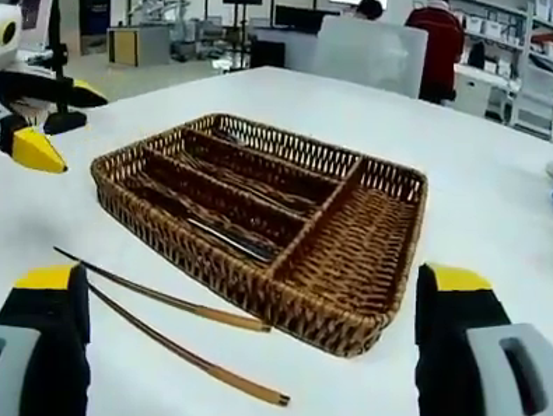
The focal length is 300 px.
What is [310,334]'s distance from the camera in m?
0.22

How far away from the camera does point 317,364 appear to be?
20.8 centimetres

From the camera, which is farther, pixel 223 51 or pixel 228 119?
pixel 223 51

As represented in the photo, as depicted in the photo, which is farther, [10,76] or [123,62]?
[123,62]

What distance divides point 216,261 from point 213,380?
9.7 centimetres

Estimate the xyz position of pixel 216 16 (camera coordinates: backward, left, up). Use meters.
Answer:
(-4.613, 1.079, 3.537)

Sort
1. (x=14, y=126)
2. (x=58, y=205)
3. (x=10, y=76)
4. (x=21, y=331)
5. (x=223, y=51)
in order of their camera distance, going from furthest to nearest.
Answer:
1. (x=223, y=51)
2. (x=58, y=205)
3. (x=10, y=76)
4. (x=14, y=126)
5. (x=21, y=331)

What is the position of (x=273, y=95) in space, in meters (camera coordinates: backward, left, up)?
(-0.775, 0.005, 0.306)

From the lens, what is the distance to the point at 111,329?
201 millimetres

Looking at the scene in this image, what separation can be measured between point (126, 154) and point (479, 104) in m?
2.81

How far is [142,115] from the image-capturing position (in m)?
0.58

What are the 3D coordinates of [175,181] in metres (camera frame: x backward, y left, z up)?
(-0.360, 0.127, 0.031)

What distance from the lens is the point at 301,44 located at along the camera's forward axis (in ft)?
11.78

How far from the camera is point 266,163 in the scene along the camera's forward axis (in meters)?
0.38

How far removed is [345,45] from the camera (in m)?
1.02

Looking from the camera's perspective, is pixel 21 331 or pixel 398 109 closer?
pixel 21 331

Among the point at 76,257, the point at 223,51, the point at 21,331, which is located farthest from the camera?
the point at 223,51

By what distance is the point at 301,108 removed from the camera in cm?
70.4

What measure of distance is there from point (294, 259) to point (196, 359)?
0.396 ft

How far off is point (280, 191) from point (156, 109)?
0.41 metres

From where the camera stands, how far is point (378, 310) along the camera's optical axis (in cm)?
24.5

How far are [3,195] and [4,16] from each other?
0.27 metres

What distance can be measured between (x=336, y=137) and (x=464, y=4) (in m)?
4.70
